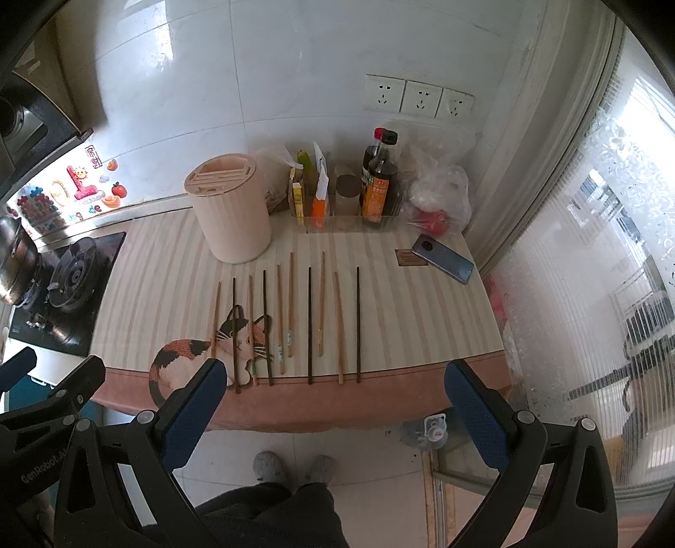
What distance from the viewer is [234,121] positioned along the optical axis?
1.357ft

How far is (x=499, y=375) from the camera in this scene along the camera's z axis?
401 mm

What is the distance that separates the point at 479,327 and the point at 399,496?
849 millimetres

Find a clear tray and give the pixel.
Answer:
[346,219]

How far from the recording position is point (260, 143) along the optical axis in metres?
0.471

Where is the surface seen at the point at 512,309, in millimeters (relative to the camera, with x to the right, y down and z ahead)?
(426, 59, 528)

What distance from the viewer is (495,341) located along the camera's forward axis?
43.6 cm

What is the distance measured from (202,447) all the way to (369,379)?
0.920 meters

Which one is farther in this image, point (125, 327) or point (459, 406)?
point (125, 327)

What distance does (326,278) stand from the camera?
0.491 m

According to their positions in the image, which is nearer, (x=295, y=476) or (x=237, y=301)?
(x=237, y=301)

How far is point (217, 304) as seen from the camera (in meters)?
0.445

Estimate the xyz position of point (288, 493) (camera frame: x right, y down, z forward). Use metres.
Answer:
(-0.175, 0.744, 0.694)

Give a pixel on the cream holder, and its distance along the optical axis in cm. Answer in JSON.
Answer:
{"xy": [230, 211], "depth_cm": 38.0}

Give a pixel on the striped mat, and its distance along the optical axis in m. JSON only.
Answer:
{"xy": [169, 278], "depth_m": 0.465}

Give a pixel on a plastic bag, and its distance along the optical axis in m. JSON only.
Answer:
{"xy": [439, 198], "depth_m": 0.451}

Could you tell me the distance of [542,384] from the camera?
40.3 centimetres

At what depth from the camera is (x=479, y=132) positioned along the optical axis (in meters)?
0.452

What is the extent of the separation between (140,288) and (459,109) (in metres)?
0.783

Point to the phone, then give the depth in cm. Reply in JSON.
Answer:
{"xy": [443, 264], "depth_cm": 52.0}

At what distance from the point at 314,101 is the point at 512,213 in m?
0.479
